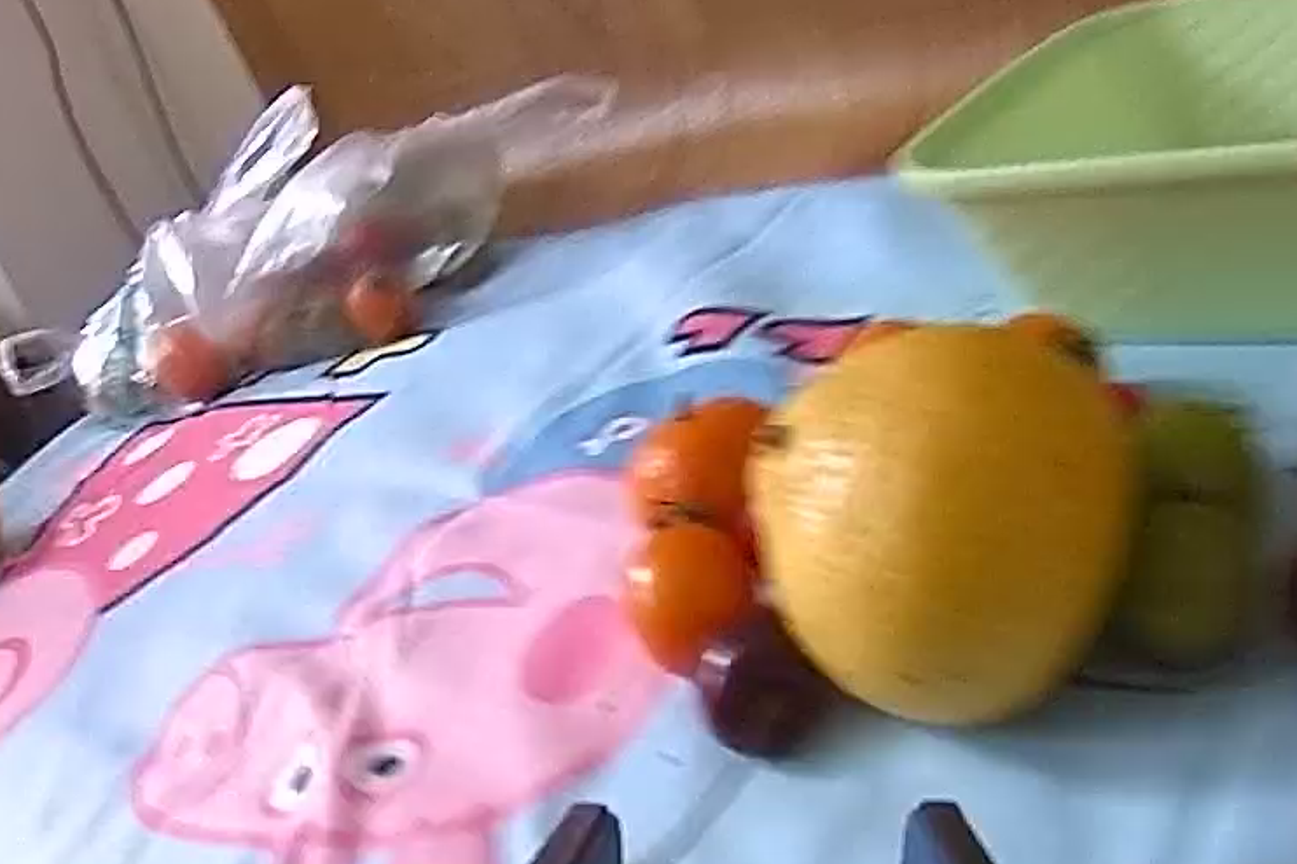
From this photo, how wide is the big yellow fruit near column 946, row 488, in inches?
2.4 inches
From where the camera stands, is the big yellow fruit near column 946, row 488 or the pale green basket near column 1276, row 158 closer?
The big yellow fruit
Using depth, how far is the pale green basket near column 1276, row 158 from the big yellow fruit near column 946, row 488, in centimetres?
11.4 centimetres
